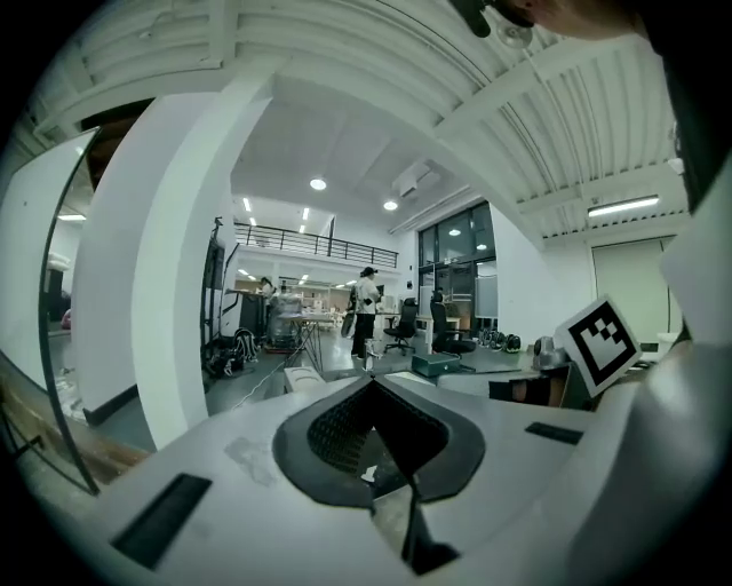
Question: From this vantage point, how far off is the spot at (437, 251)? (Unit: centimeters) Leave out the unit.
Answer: 624.1

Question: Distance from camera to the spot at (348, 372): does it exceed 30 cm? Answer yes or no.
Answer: yes

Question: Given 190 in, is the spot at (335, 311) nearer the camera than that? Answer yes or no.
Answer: no

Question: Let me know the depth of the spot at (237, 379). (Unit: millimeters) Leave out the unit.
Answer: 1494

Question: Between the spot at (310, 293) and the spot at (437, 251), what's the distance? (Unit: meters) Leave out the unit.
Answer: 5.032

